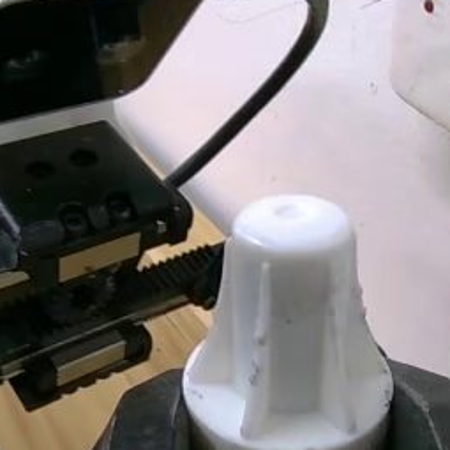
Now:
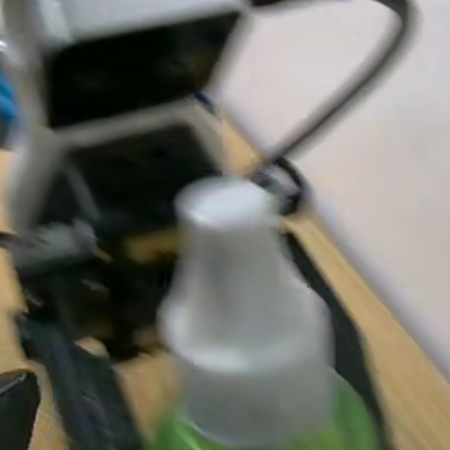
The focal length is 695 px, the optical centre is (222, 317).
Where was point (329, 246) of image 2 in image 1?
hidden
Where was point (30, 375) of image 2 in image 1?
on the gripper
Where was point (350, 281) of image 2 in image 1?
hidden
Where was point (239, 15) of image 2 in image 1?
moved
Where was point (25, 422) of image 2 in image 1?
on the gripper
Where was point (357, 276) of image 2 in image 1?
hidden
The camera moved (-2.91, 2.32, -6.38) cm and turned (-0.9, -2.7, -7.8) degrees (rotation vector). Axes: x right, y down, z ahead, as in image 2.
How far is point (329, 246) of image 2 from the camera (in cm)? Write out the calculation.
Same point in image 1: hidden, so can't triangulate
Depth by eye ≈ 49.7 cm
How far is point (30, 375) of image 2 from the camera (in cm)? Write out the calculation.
Same point in image 1: it moves with the camera, so can't triangulate
Depth by eye ≈ 10.0 cm
